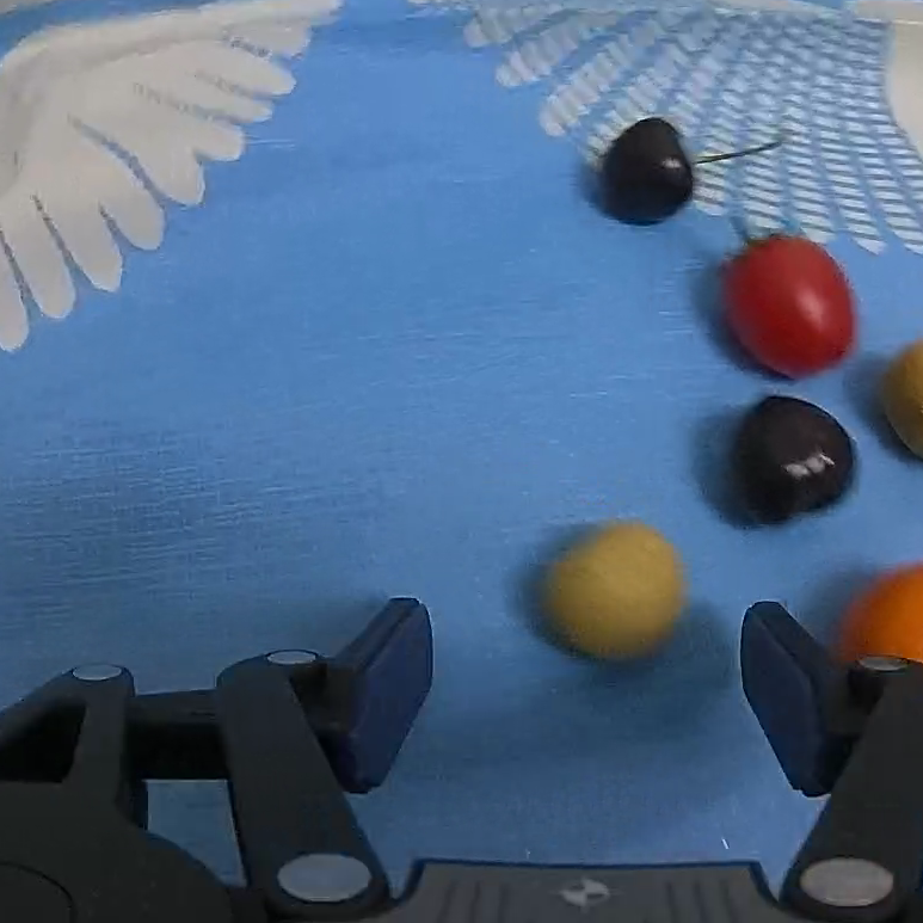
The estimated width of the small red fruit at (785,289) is 30 millimetres.
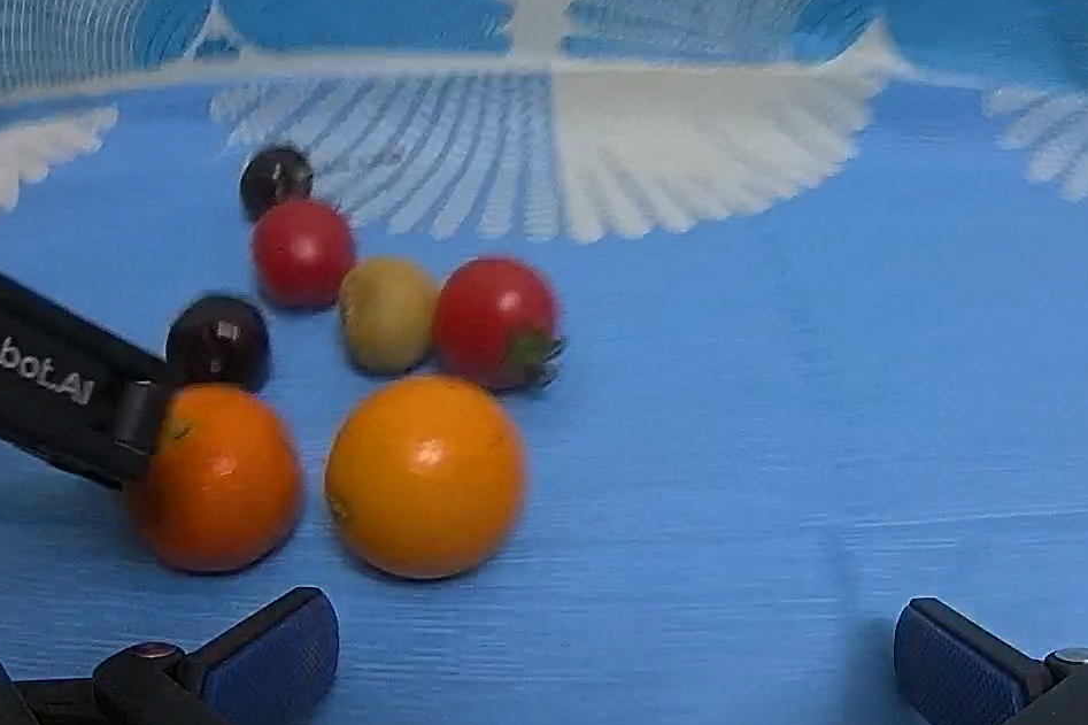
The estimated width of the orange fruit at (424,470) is 37 millimetres.
